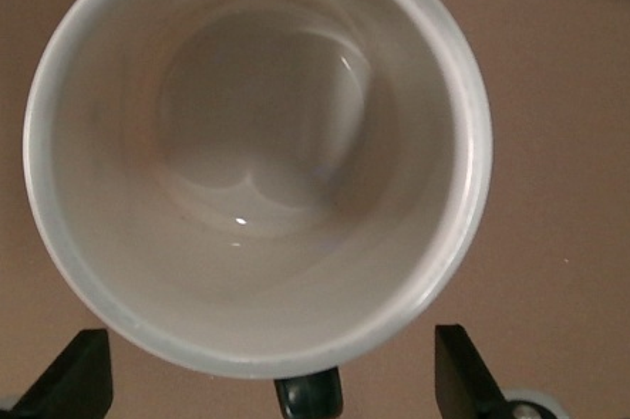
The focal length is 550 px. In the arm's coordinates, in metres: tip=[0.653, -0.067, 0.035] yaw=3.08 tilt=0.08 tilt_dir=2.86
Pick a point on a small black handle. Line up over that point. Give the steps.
Small black handle: pixel (309, 398)
Going straight down, the gripper lands at: (274, 334)
Offset right in the image ≈ 0.008 m
Offset up in the image ≈ -0.004 m
Image right, in the arm's axes = (cos(yaw), sin(yaw)) = (cos(3.08), sin(3.08)) = (-0.998, 0.062)
Image up, in the arm's axes = (-sin(yaw), cos(yaw)) = (-0.062, -0.998)
Move = offset right × image right + offset up × image up = 0.008 × (-0.998, 0.062) + (-0.004) × (-0.062, -0.998) = (-0.008, 0.004) m
Goal = tip + move = (0.653, -0.067) + (-0.008, 0.004) = (0.645, -0.063) m
Distance to move = √((-0.008)² + 0.004²) = 0.009 m
Lined up before the move (within 0.02 m)? 0.009 < 0.02, so yes
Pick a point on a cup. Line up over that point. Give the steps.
Cup: pixel (258, 131)
Going straight down, the gripper lands at: (274, 334)
Offset right in the image ≈ -0.003 m
Offset up in the image ≈ 0.056 m
Image right, in the arm's axes = (cos(yaw), sin(yaw)) = (cos(3.08), sin(3.08)) = (-0.998, 0.062)
Image up, in the arm's axes = (-sin(yaw), cos(yaw)) = (-0.062, -0.998)
Move = offset right × image right + offset up × image up = -0.003 × (-0.998, 0.062) + 0.056 × (-0.062, -0.998) = (0.000, -0.056) m
Goal = tip + move = (0.653, -0.067) + (0.000, -0.056) = (0.653, -0.123) m
Distance to move = √(0.000² + (-0.056)²) = 0.056 m
Lined up before the move (within 0.02 m)? 0.056 ≥ 0.02, so no
